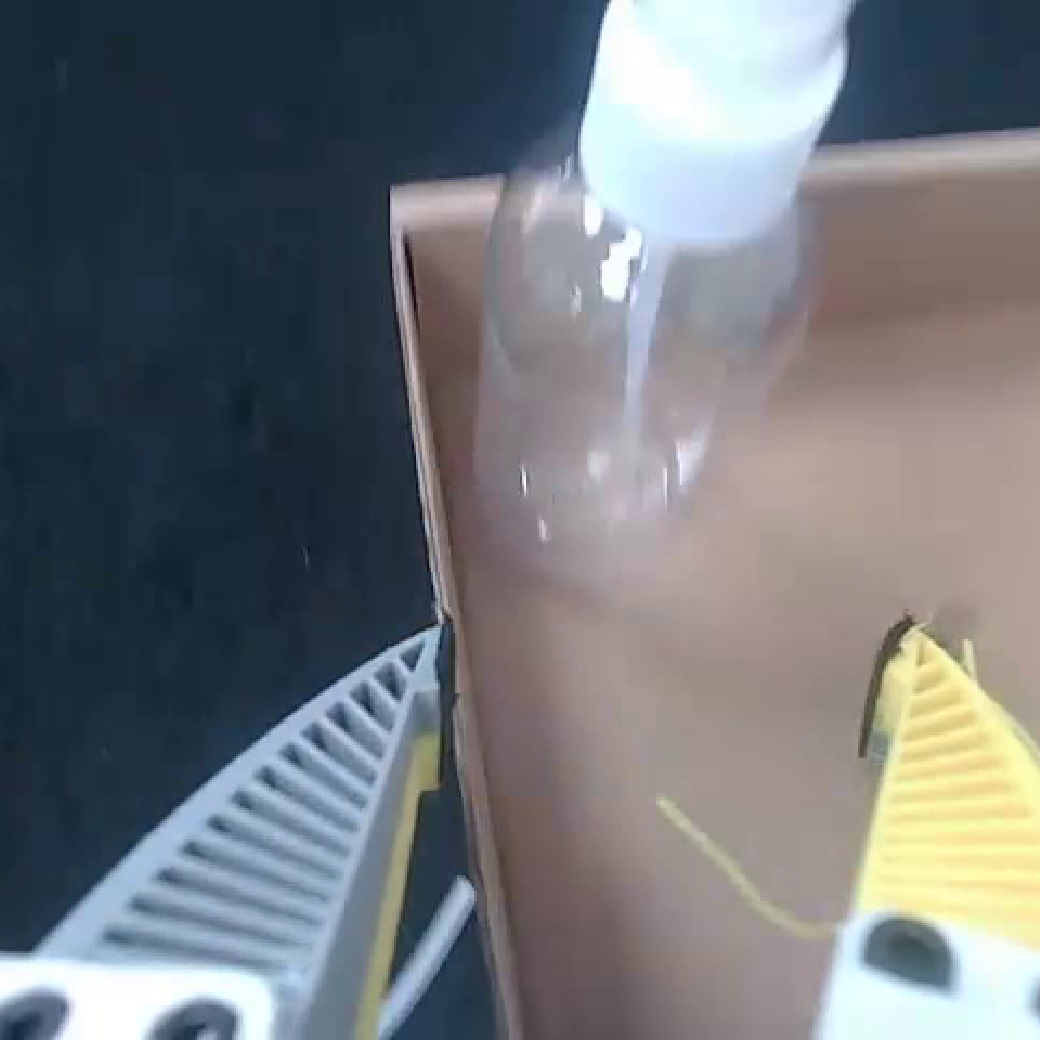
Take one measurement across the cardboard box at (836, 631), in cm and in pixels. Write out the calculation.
Actual size ≈ 14.2 cm
Endpoints: (836, 150), (836, 917)
Size in the image = 917 − 150 = 767 px
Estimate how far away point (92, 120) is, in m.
0.242
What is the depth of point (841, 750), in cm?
19.7
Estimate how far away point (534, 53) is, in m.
0.260
